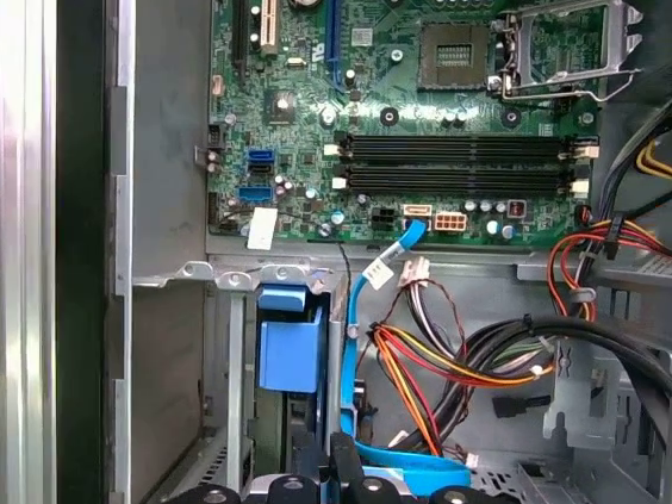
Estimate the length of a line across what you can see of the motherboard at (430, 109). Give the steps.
Actual size ≈ 24.4 cm
Edges: (209, 101), (597, 115)
Apparent size = √((597 − 209)² + (115 − 101)²) = 388 px
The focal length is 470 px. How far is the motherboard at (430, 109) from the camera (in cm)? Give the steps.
Distance = focal length × actual size / apparent size = 470 × 24.4 / 388 = 29.6 cm
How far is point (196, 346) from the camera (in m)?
0.323
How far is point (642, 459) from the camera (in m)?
0.292
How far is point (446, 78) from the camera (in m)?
0.294
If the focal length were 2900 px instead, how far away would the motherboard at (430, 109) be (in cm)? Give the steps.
Distance = focal length × actual size / apparent size = 2900 × 24.4 / 388 = 182.4 cm
